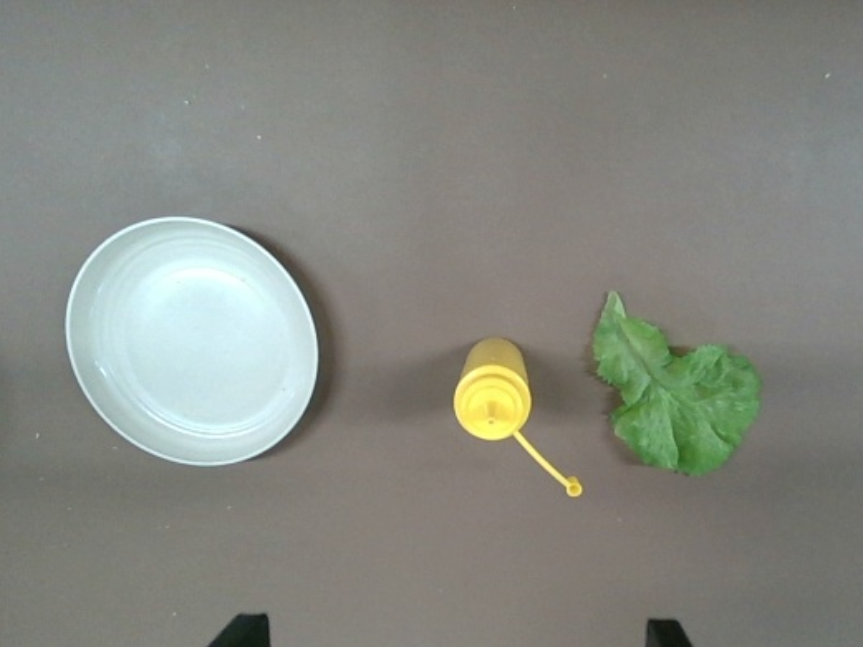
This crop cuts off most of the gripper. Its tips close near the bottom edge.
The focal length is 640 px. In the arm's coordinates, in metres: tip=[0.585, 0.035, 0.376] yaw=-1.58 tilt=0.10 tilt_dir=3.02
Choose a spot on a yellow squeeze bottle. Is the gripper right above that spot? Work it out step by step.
Yellow squeeze bottle: at (492, 389)
Where the gripper would land: (487, 419)
Offset right in the picture: about 0.003 m
Offset up in the picture: about 0.017 m
Picture right, in the arm's axes = (cos(yaw), sin(yaw)) = (cos(-1.58), sin(-1.58)) = (-0.009, -1.000)
Picture up, in the arm's axes = (-sin(yaw), cos(yaw)) = (1.000, -0.009)
Move = offset right * picture right + offset up * picture up = 0.003 * (-0.009, -1.000) + 0.017 * (1.000, -0.009) = (0.017, -0.003) m
New position = tip + move = (0.585, 0.035) + (0.017, -0.003) = (0.602, 0.032) m
Distance to move = sqrt(0.017^2 + (-0.003)^2) = 0.017 m
Lined up (within 0.02 m)? 0.017 < 0.02, so yes
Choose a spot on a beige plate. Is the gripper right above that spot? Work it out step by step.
Beige plate: at (191, 340)
Where the gripper would land: (487, 419)
Offset right in the picture: about -0.245 m
Offset up in the picture: about 0.033 m
Picture right, in the arm's axes = (cos(yaw), sin(yaw)) = (cos(-1.58), sin(-1.58)) = (-0.009, -1.000)
Picture up, in the arm's axes = (-sin(yaw), cos(yaw)) = (1.000, -0.009)
Move = offset right * picture right + offset up * picture up = -0.245 * (-0.009, -1.000) + 0.033 * (1.000, -0.009) = (0.035, 0.245) m
New position = tip + move = (0.585, 0.035) + (0.035, 0.245) = (0.620, 0.280) m
Distance to move = sqrt(0.035^2 + 0.245^2) = 0.247 m
Lined up (within 0.02 m)? 0.247 >= 0.02, so no
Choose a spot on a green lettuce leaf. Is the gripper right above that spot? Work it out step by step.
Green lettuce leaf: at (681, 397)
Where the gripper would land: (487, 419)
Offset right in the picture: about 0.154 m
Offset up in the picture: about -0.019 m (measured in the arm's xy plane; from this camera angle, the point appears above the landing spot)
Picture right, in the arm's axes = (cos(yaw), sin(yaw)) = (cos(-1.58), sin(-1.58)) = (-0.009, -1.000)
Picture up, in the arm's axes = (-sin(yaw), cos(yaw)) = (1.000, -0.009)
Move = offset right * picture right + offset up * picture up = 0.154 * (-0.009, -1.000) + (-0.019) * (1.000, -0.009) = (-0.020, -0.154) m
New position = tip + move = (0.585, 0.035) + (-0.020, -0.154) = (0.565, -0.119) m
Distance to move = sqrt((-0.020)^2 + (-0.154)^2) = 0.155 m
Lined up (within 0.02 m)? 0.155 >= 0.02, so no
